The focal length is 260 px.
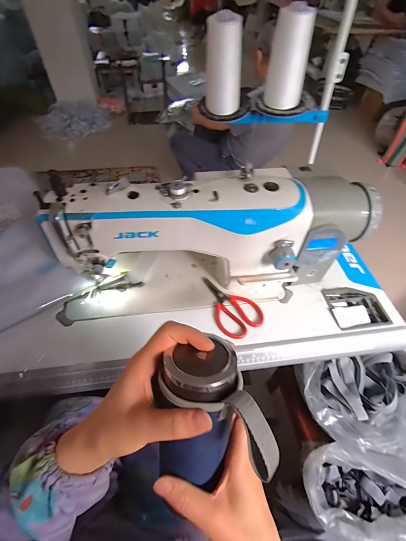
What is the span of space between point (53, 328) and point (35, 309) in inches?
2.05

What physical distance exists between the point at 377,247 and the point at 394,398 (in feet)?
5.817

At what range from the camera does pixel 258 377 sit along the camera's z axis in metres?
1.205

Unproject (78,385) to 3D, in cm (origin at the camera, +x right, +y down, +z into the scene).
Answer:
(-22.3, 20.6, 47.6)

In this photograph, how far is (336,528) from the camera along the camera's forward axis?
560 mm

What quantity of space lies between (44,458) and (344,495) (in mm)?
709

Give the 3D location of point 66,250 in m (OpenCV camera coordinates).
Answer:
(-0.234, -0.035, 0.453)

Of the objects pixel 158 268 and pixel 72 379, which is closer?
pixel 72 379

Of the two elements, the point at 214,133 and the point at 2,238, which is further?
the point at 214,133

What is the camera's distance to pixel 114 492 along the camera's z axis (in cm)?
48.9

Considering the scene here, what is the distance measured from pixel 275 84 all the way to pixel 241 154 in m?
1.083

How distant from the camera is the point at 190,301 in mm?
577

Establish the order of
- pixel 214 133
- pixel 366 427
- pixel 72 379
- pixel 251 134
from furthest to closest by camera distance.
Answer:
pixel 214 133 → pixel 251 134 → pixel 366 427 → pixel 72 379

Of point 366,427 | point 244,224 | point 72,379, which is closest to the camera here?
point 244,224

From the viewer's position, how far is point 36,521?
0.228m

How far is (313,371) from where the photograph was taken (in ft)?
2.162

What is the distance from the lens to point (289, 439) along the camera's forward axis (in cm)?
102.0

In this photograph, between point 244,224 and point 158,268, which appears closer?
point 244,224

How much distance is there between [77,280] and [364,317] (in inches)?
24.29

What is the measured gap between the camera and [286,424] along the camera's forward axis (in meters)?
1.050

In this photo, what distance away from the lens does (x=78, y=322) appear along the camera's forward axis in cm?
53.0

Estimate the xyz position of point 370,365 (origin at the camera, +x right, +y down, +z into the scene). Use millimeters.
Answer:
(425, 243, 674)

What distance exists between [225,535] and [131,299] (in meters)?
0.429
